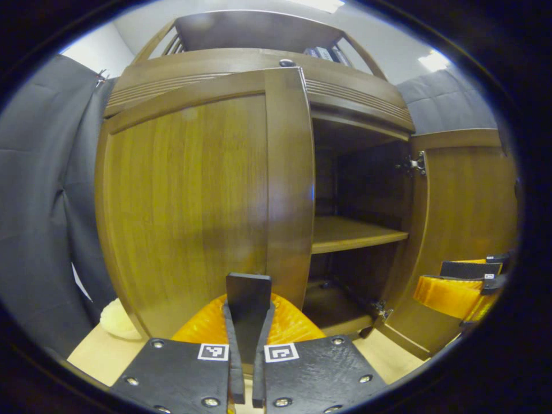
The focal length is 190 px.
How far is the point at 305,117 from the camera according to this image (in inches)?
5.00

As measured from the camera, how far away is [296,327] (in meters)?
0.084

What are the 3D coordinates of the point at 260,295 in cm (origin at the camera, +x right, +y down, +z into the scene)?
(-0.8, 6.3, 10.3)

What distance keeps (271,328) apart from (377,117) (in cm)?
39.9

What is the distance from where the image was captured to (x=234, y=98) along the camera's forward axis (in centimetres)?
12.7

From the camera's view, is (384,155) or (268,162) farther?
(384,155)

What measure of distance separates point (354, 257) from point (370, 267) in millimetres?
92

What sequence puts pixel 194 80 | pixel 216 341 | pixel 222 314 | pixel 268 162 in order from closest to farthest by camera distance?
pixel 216 341 → pixel 222 314 → pixel 268 162 → pixel 194 80

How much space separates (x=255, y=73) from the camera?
12.0 centimetres

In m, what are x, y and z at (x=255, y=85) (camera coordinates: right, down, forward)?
(-0.013, -0.116, 0.122)

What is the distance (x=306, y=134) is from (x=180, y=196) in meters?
0.116

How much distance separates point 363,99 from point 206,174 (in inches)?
14.06

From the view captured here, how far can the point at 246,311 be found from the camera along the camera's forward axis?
0.103m

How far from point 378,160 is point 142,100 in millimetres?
556

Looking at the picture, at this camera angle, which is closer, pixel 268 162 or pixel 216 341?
pixel 216 341

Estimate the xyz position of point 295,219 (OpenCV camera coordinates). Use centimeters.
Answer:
(1.5, 1.1, 13.8)

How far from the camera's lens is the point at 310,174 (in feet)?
0.441

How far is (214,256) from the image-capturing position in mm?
143

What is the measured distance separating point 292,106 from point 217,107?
0.209 ft

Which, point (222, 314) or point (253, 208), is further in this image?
point (253, 208)

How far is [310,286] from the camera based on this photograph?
599 millimetres

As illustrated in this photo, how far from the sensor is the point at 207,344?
0.206 ft

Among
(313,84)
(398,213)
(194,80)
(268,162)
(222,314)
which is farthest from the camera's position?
(398,213)
